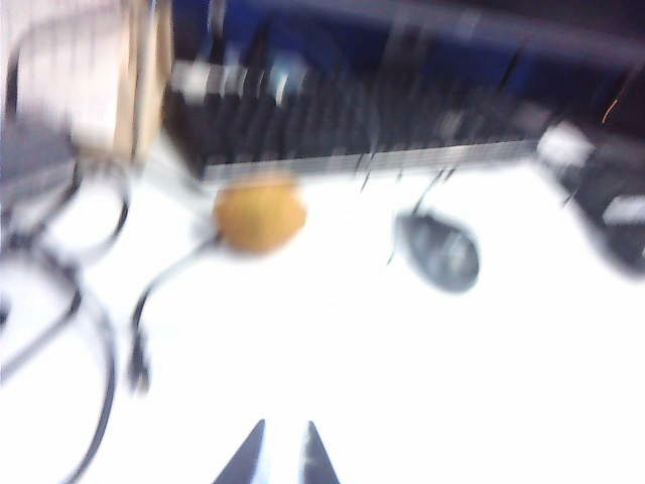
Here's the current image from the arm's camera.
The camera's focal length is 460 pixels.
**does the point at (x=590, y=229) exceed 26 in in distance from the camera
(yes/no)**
No

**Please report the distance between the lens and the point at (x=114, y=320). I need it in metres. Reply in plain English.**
The distance from the camera to the point at (x=114, y=320) is 0.263 m.

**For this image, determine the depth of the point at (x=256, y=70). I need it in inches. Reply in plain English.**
The camera sees the point at (x=256, y=70) at a depth of 18.9 in.

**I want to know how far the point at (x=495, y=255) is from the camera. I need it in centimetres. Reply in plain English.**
The point at (x=495, y=255) is at a depth of 40.6 cm.

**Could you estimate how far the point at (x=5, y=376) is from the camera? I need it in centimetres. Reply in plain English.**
The point at (x=5, y=376) is at a depth of 22.4 cm.

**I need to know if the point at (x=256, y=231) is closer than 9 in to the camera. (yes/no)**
No

